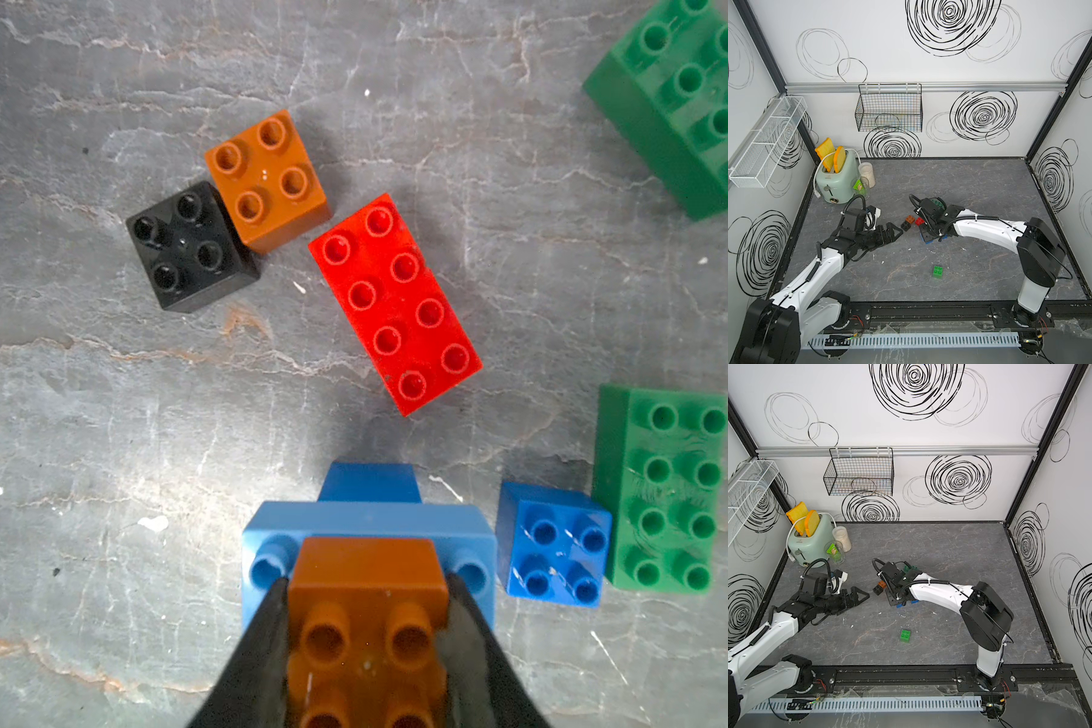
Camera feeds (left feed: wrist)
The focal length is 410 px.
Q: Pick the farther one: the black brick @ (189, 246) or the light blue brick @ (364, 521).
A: The black brick is the farther one.
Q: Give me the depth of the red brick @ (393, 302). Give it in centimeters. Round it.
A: The red brick @ (393, 302) sits about 14 centimeters away.
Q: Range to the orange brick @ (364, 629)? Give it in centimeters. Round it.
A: 8 centimeters, roughly.
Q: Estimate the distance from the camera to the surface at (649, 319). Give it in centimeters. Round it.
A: The depth is 15 centimeters.
